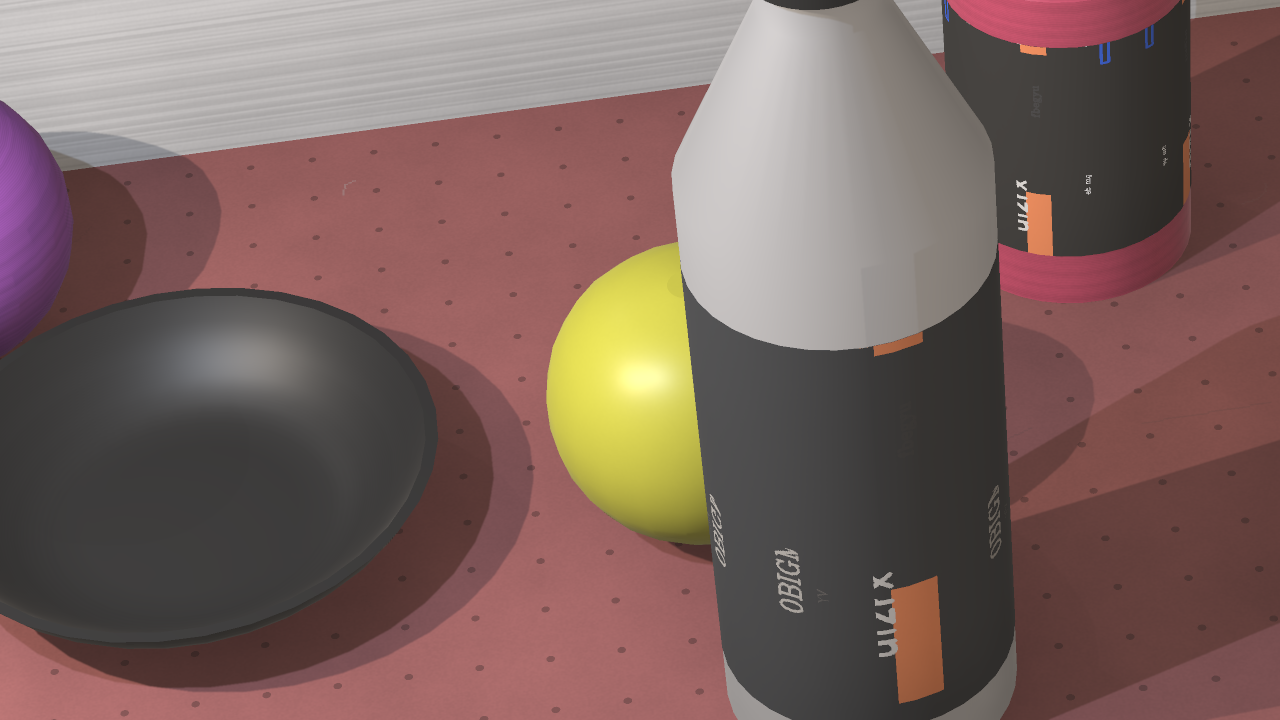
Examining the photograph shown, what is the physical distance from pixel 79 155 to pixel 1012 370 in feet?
0.854

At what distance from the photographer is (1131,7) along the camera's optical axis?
0.983 m

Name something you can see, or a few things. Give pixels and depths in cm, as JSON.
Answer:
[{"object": "bowl", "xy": [201, 464], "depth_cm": 101.6}]

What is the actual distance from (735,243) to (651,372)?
11.2 cm

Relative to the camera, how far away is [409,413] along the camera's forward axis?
99.9cm

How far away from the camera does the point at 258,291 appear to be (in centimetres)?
103.1

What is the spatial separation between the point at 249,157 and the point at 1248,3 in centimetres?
26.7

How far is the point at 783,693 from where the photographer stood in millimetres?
915

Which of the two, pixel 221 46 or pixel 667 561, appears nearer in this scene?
pixel 667 561

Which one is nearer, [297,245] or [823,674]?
[823,674]

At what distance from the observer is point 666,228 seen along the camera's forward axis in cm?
107.4

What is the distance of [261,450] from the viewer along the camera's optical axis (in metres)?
1.018

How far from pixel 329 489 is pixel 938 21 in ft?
0.727

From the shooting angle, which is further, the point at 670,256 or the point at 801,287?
the point at 670,256

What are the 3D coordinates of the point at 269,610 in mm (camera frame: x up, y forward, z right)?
(-56, 946, -83)

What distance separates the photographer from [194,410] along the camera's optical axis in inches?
40.49

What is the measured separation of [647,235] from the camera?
1072mm

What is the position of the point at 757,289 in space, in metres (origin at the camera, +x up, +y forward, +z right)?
(0.014, 0.838, 0.023)
